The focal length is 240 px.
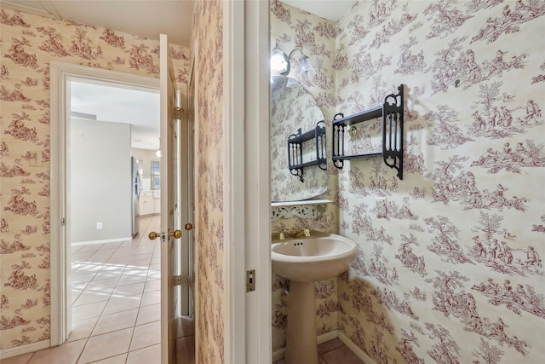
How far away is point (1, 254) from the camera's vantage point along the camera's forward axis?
1649 mm

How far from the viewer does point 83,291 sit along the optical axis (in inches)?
102

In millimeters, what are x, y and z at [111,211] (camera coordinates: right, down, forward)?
(-3194, 590, 4652)

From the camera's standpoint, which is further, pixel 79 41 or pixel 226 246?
pixel 79 41

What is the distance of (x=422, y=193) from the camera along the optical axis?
4.24ft

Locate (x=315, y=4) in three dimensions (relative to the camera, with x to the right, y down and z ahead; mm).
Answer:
(308, -1270, 1686)

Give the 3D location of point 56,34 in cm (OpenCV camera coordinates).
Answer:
(-161, -110, 176)

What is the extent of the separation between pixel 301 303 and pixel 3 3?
2.82 metres

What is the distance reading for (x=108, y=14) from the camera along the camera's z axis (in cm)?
172

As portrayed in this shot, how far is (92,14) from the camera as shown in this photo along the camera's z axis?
5.61ft

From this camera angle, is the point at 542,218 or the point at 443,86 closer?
the point at 542,218

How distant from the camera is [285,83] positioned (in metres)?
1.70

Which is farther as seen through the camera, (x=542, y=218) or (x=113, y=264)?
(x=113, y=264)

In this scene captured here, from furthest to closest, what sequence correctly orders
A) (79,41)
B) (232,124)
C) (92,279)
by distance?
(92,279)
(79,41)
(232,124)

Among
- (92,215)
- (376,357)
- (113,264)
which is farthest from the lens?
(92,215)

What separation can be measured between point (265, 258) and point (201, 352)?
1.03 metres

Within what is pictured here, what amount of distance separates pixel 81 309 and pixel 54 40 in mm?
2318

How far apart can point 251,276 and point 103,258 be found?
4140 mm

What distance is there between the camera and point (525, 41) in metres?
0.91

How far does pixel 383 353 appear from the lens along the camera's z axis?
4.85ft

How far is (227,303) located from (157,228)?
6.57 metres

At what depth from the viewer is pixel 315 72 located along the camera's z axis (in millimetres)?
1792

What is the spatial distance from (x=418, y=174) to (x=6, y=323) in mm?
2918
